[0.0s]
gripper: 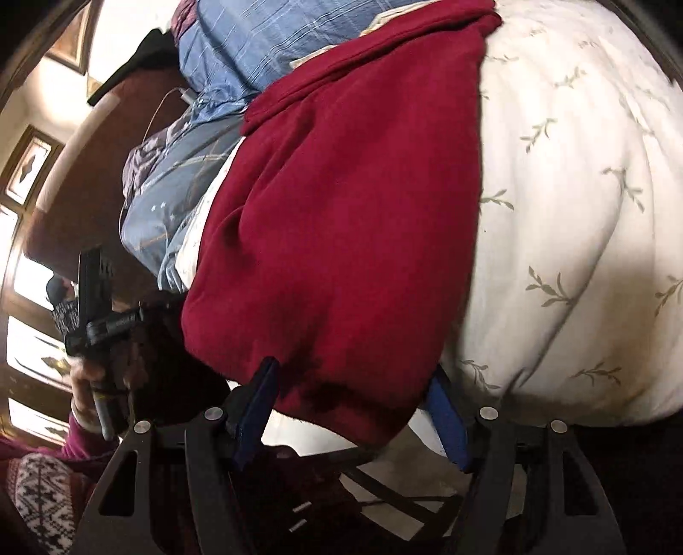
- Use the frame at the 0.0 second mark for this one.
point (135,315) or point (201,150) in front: point (135,315)
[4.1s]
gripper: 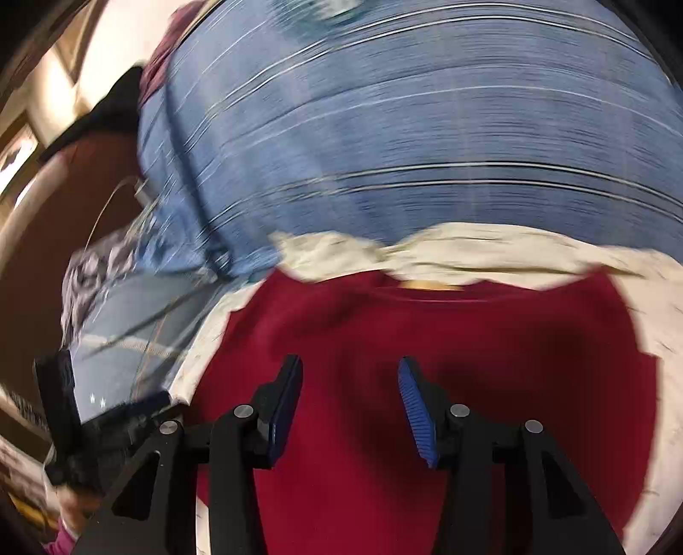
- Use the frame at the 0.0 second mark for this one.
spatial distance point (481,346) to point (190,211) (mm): 546
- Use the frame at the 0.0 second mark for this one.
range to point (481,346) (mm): 107
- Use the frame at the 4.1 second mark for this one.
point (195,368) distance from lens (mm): 293
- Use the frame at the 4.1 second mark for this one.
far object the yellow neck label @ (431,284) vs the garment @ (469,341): yellow neck label
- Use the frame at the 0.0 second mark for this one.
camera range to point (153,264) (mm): 486
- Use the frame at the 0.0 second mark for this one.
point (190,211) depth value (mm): 452
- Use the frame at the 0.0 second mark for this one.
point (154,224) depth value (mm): 446
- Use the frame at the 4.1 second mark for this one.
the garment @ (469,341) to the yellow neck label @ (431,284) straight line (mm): 61
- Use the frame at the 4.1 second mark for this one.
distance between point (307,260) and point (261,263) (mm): 115
